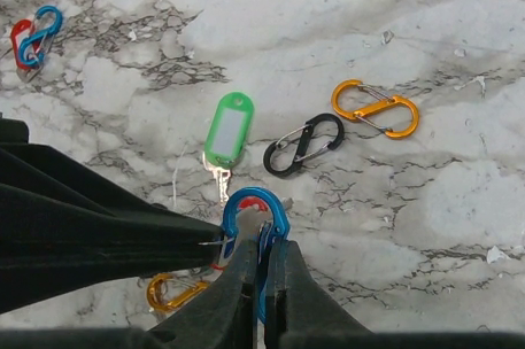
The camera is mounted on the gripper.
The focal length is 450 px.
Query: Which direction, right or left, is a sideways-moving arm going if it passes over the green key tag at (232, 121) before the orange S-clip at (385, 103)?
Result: right
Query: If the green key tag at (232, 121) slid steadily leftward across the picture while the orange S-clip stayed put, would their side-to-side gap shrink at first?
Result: no
